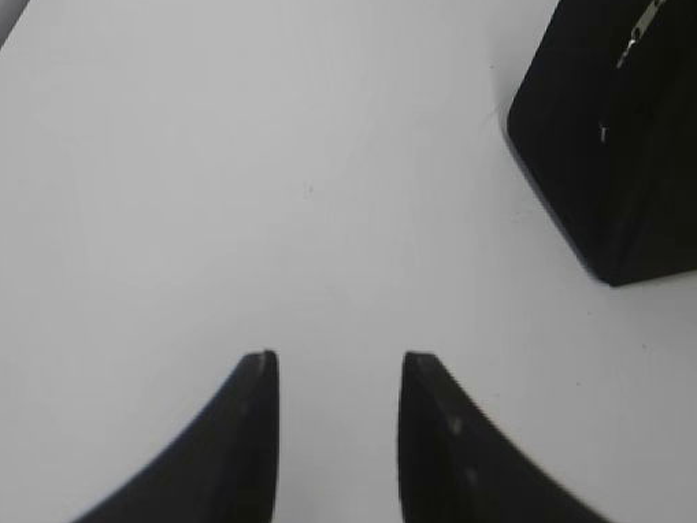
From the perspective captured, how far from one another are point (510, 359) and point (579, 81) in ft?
0.487

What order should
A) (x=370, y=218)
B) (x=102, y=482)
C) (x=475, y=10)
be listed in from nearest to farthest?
(x=102, y=482) < (x=370, y=218) < (x=475, y=10)

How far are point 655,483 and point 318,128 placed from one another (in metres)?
0.272

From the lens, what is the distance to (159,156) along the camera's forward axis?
1.337ft

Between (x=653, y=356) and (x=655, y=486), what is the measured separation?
0.067 m

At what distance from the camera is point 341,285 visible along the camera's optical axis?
350 millimetres

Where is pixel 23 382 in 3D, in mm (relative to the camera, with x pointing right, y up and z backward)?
(-146, -55, -305)

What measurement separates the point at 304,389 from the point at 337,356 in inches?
0.91

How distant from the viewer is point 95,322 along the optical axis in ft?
1.073

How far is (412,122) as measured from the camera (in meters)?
0.442

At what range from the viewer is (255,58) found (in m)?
0.483

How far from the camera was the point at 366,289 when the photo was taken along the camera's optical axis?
1.145ft

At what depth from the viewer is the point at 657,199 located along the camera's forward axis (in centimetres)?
32.3

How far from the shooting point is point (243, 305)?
338 millimetres

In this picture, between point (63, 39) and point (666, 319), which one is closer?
point (666, 319)

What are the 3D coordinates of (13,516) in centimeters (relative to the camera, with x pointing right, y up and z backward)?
(-13.2, -10.0, -26.8)

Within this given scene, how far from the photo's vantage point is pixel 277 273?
0.352 metres

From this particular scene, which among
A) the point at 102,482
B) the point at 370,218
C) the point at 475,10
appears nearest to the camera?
the point at 102,482

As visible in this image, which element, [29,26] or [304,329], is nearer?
[304,329]

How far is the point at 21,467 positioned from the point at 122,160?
0.191 meters

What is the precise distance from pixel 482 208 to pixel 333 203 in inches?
3.42

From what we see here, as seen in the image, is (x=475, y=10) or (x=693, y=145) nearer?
(x=693, y=145)

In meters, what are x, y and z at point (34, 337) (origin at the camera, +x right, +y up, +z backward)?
(-0.149, -0.036, -0.320)
